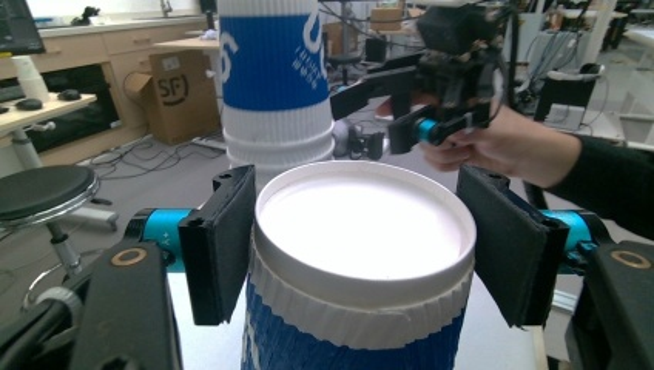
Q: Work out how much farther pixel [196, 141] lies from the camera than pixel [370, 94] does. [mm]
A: 2294 millimetres.
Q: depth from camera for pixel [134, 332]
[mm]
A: 50 millimetres.
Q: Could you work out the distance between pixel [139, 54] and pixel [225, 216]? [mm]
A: 3057 millimetres.
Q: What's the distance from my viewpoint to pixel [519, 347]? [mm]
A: 372 millimetres.
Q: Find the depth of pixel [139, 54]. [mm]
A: 2579 millimetres.
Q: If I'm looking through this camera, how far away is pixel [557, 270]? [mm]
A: 69 millimetres.
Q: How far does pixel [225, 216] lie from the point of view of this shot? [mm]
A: 77 millimetres.
